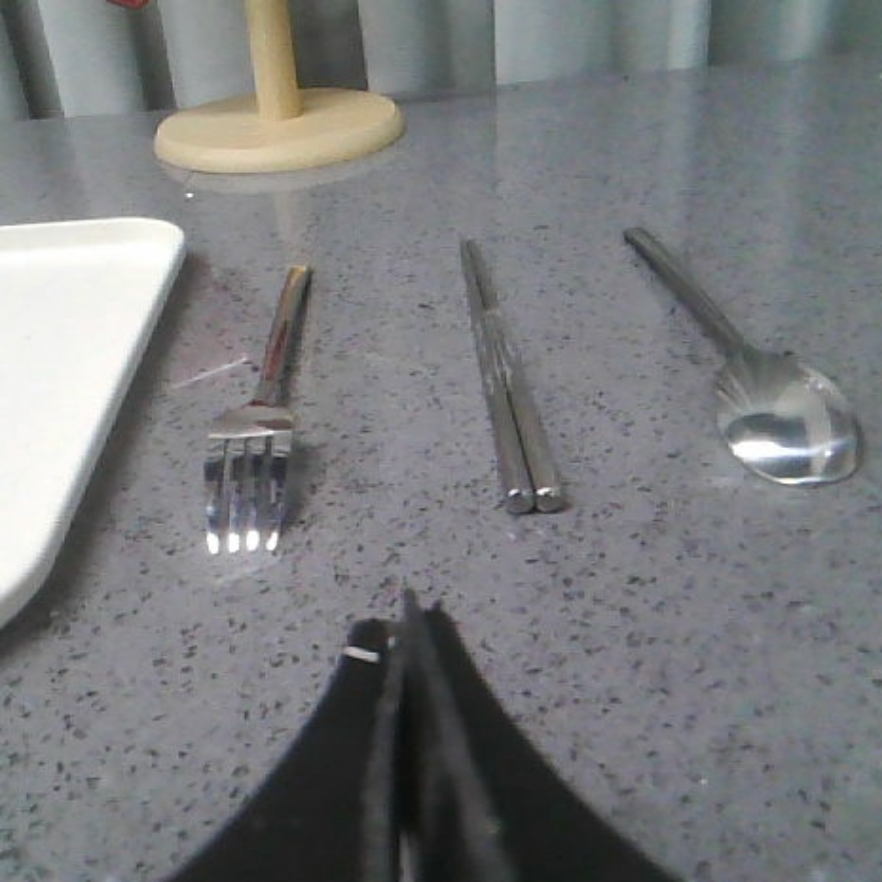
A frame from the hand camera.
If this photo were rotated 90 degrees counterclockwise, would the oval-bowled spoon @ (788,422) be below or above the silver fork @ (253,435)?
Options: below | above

above

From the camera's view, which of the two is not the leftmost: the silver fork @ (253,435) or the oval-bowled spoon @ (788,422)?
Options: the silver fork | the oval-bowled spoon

the oval-bowled spoon

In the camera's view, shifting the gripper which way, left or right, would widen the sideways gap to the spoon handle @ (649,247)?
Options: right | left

left

